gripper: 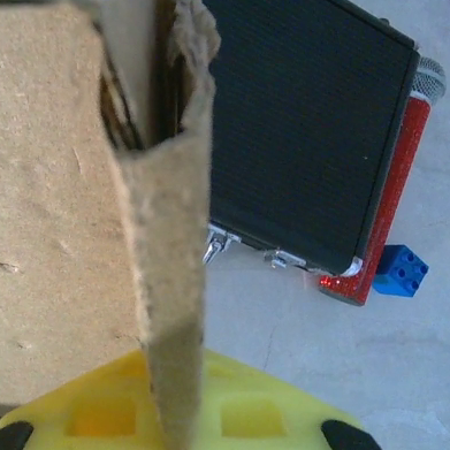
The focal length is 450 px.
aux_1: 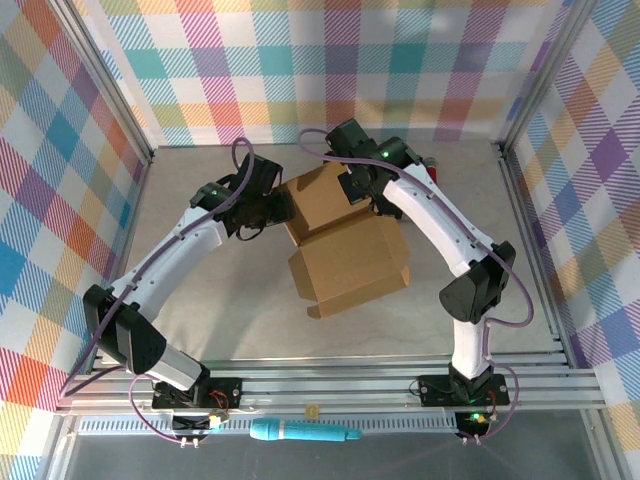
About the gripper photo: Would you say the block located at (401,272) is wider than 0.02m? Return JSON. {"result": true}
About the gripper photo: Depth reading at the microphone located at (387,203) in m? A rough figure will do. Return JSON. {"result_m": 0.37}
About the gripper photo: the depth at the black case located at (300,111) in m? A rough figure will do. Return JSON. {"result_m": 0.33}
